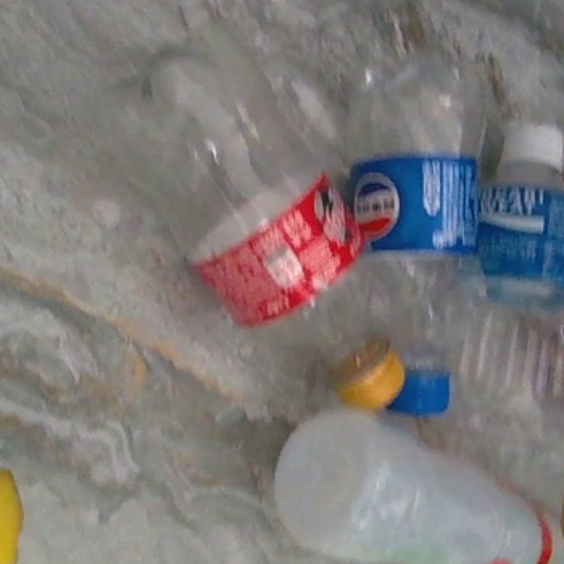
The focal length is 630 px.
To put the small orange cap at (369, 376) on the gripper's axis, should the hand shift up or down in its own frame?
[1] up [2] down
[2]
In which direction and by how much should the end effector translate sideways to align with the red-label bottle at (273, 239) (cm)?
left by 0.5 cm
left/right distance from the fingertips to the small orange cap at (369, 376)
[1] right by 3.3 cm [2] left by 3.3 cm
[1]
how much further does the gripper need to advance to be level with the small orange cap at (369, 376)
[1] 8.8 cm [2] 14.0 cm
[2]
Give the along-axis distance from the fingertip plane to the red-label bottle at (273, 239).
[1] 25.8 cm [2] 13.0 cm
[2]
